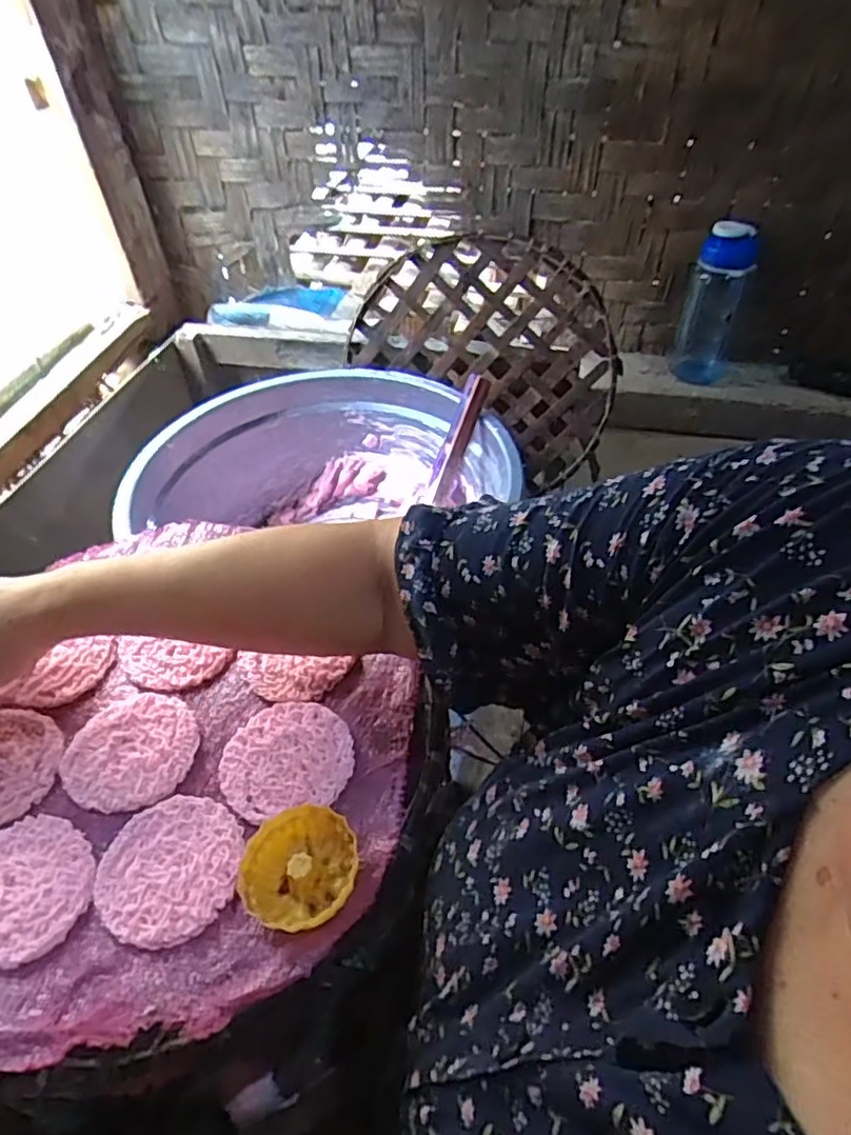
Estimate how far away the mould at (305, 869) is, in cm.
35.4
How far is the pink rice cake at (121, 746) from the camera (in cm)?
42.0
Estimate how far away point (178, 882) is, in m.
0.365
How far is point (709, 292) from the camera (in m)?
0.817
